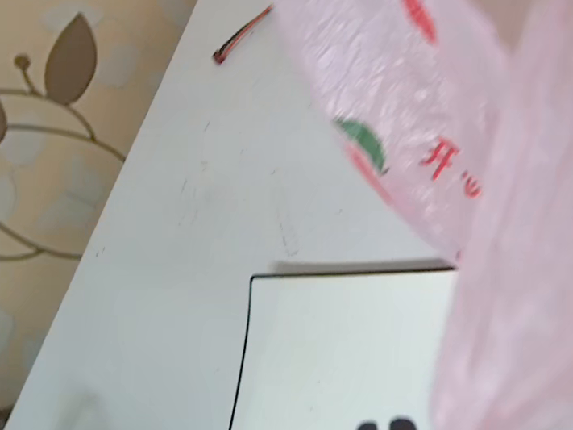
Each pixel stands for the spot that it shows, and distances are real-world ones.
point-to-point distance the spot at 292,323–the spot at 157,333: 0.186 meters
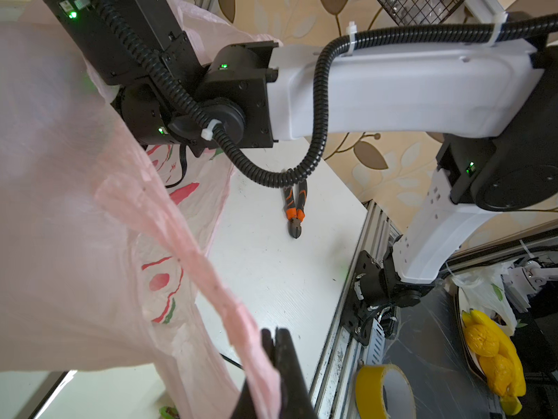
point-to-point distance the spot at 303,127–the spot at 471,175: 0.160 meters
